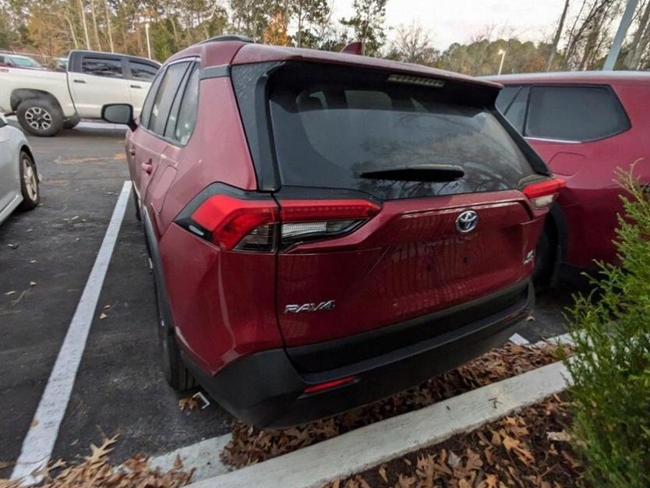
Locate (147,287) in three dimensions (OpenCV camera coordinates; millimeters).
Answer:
(-1583, 385, 3374)

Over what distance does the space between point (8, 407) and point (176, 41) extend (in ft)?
126

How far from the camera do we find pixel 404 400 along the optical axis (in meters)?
2.21

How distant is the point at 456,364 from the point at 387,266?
2.38 feet

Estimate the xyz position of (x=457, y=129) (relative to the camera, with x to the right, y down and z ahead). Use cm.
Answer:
(63, -55, 181)

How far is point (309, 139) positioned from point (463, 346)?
3.83 feet

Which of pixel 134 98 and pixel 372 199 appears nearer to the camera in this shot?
pixel 372 199

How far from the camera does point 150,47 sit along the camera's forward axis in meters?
32.1

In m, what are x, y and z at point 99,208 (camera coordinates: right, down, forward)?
(-3.15, -0.50, 5.27)

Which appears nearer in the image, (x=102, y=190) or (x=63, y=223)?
(x=63, y=223)

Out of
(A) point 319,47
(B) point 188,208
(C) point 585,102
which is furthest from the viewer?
(A) point 319,47

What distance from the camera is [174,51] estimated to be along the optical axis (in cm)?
3353

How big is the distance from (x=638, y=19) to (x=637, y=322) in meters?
18.2

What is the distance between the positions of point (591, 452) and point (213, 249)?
5.01 feet

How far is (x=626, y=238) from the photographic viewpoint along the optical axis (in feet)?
5.07

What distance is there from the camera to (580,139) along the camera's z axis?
2.99m

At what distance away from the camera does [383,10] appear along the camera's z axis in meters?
28.7

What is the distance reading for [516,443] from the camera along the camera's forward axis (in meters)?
1.87

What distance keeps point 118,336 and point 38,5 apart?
153 feet

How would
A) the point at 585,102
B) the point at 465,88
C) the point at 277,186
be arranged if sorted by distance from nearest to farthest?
the point at 277,186 < the point at 465,88 < the point at 585,102

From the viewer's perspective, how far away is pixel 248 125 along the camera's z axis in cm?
136

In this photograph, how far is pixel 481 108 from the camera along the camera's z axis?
2018 millimetres
